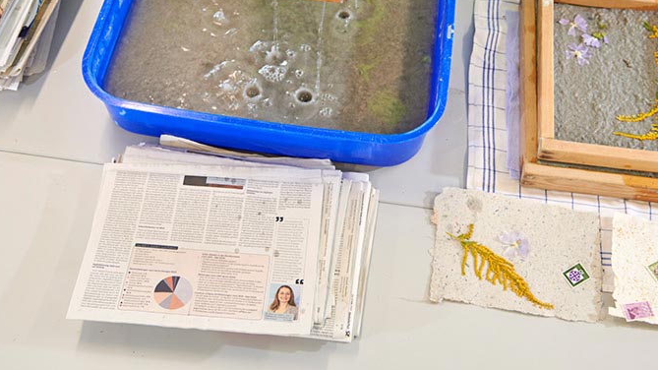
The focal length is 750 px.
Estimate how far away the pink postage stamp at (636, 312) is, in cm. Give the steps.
Opposite edges: (624, 313), (652, 308)
Real size ~ 4.8 cm
Apparent size = sqrt((652 - 624)**2 + (313 - 308)**2) = 28 px
Distance = focal length * real size / apparent size = 750 * 4.8 / 28 = 128.6 cm
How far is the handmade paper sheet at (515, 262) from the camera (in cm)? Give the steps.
Opposite edges: (431, 249), (602, 272)
Real size ~ 30.8 cm
Apparent size = sqrt((602 - 431)**2 + (272 - 249)**2) = 173 px
Distance = focal length * real size / apparent size = 750 * 30.8 / 173 = 133.5 cm
